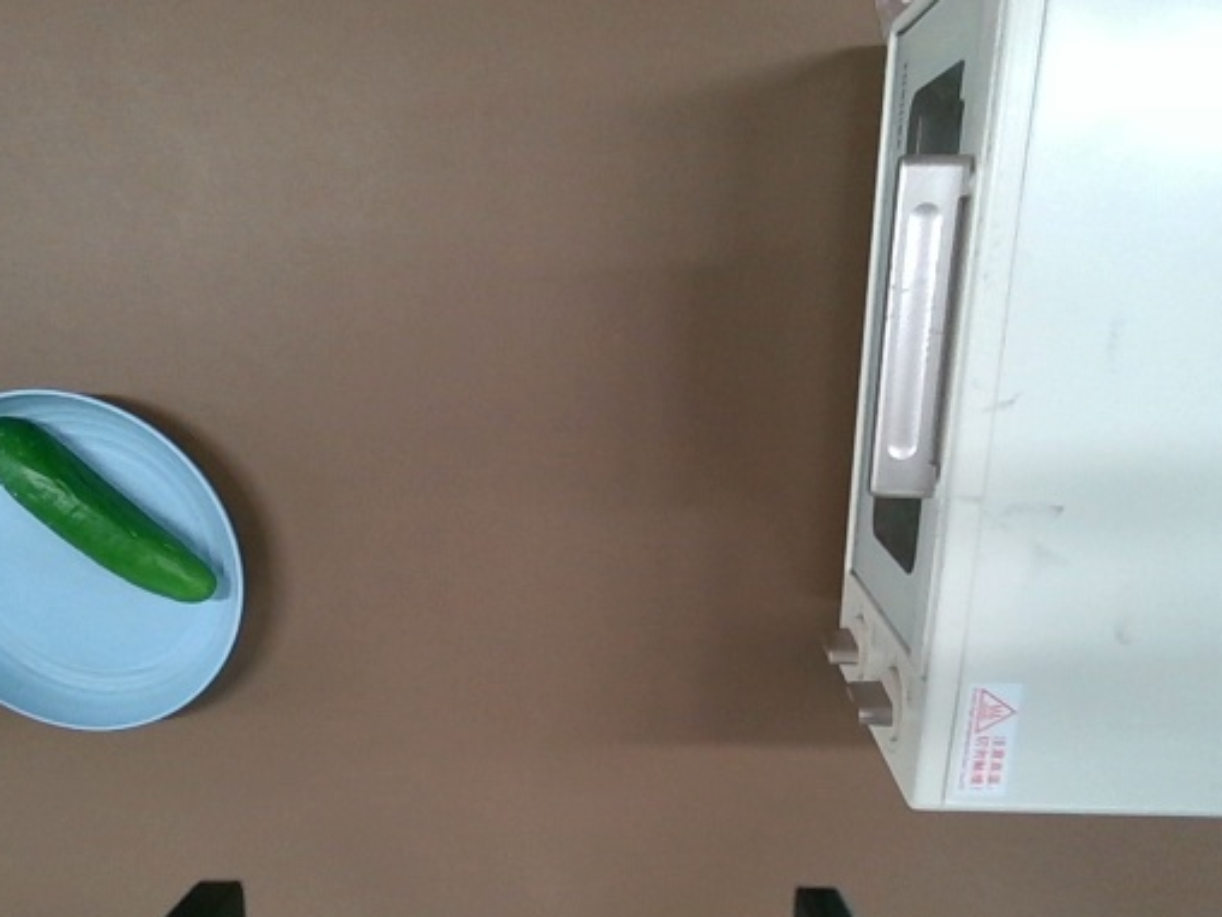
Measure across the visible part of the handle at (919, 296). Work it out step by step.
True span: about 13.3 cm
Edges: (897, 496), (936, 156)
Apparent span = sqrt((936 - 897)^2 + (496 - 156)^2) = 342 px
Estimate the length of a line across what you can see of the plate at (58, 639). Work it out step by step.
True span: about 22.3 cm
Edges: (67, 393), (67, 725)
Apparent span = 725 - 393 = 332 px
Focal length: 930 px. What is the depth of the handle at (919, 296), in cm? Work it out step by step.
Depth = focal length * true span / apparent span = 930 * 13.3 / 342 = 36.2 cm
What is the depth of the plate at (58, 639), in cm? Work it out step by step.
Depth = focal length * true span / apparent span = 930 * 22.3 / 332 = 62.5 cm
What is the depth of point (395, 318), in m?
0.56
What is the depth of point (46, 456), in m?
0.56
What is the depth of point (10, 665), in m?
0.62
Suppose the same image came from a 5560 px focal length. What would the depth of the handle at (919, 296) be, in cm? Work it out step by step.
Depth = focal length * true span / apparent span = 5560 * 13.3 / 342 = 216.2 cm
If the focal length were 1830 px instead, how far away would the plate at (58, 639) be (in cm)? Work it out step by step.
Depth = focal length * true span / apparent span = 1830 * 22.3 / 332 = 122.9 cm
